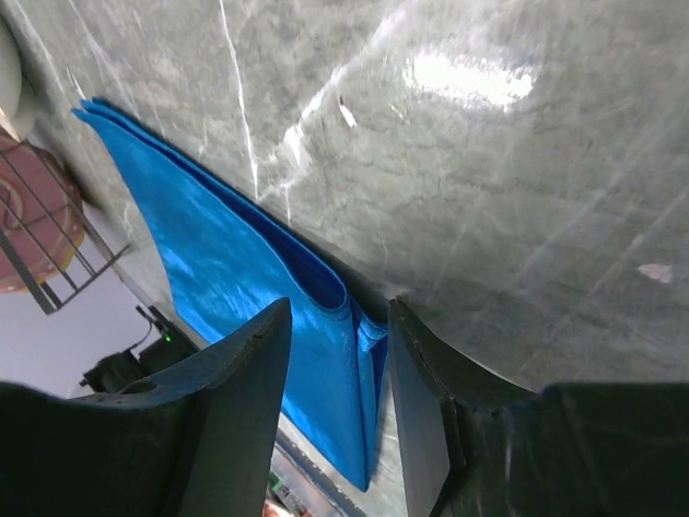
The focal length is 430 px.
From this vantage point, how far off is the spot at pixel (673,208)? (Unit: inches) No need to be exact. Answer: Roughly 3 inches from the viewpoint.
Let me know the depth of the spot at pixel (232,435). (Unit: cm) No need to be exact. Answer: 8 centimeters or so.
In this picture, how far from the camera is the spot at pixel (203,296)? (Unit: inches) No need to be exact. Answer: 14 inches.
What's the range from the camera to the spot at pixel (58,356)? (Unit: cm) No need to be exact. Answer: 90 centimeters, roughly.
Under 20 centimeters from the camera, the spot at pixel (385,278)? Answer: Yes.
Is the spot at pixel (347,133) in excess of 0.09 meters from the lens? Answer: Yes.
